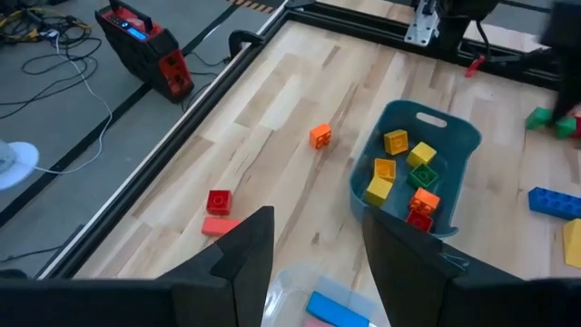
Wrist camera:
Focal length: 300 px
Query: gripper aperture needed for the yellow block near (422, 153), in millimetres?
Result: ~33 mm.
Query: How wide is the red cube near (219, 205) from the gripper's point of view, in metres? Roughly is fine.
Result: ~0.04 m.
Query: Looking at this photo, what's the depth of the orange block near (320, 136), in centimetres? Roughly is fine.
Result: ~49 cm.
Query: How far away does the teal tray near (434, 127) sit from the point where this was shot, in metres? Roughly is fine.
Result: ~0.47 m.
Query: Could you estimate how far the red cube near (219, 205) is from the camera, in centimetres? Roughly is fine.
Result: ~43 cm.
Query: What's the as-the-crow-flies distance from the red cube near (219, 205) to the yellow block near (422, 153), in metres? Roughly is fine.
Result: ~0.32 m.
